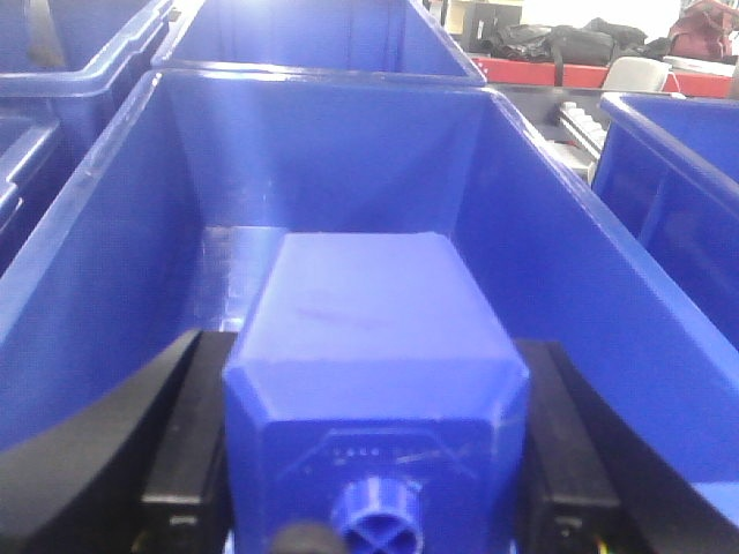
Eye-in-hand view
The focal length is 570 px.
Seen from the camera, which is farther off, the spot at (176, 120) or the studded blue block near (370, 359)?
the spot at (176, 120)
dist the spot at (411, 221) to the studded blue block near (370, 359)?
~55.7 cm
Give me the range from the camera to the spot at (407, 137).
~58.3 cm
How far from the spot at (176, 120) is the spot at (382, 324)?
~50.6 cm
Looking at this photo, what's the depth of the spot at (411, 221)?
~63.5 cm
Which is farther from the spot the photo was taken from, the spot at (248, 53) or the spot at (495, 493)?
the spot at (248, 53)
depth from camera for the spot at (382, 487)
~7.6 cm
Camera distance of the spot at (382, 324)?
~9.3 cm
